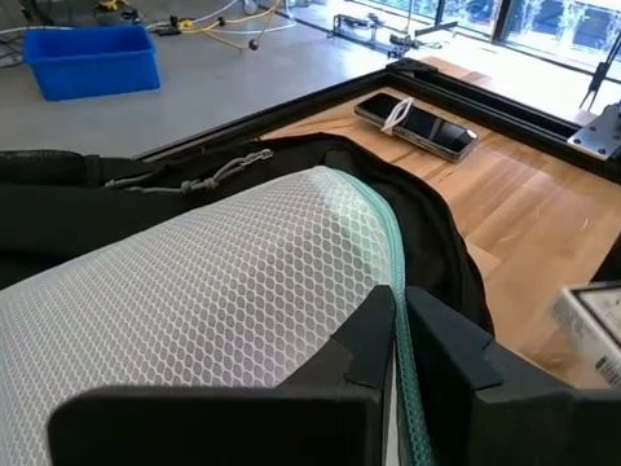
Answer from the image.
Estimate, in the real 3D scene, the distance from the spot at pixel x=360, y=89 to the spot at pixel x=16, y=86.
Estimated: 2.39 m.

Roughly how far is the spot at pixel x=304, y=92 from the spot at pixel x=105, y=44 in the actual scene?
My estimate is 1.10 m.

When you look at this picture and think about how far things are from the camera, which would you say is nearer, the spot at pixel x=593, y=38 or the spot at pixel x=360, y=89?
The closer one is the spot at pixel x=360, y=89.

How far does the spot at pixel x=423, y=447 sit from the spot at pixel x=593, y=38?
Somewhere around 3.41 m.

